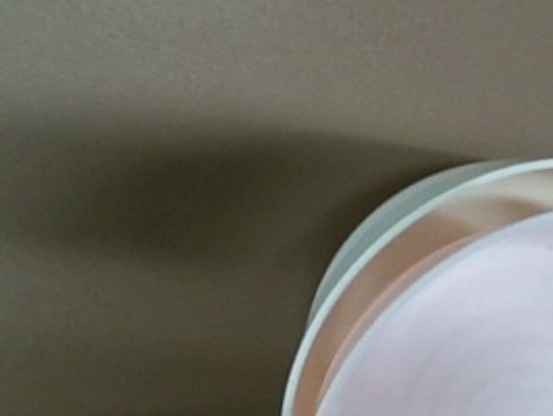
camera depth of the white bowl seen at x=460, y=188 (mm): 188
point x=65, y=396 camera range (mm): 211
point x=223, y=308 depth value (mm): 210
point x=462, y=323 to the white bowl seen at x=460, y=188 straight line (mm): 32
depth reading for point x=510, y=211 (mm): 189
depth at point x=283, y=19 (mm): 195
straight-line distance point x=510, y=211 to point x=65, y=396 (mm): 121
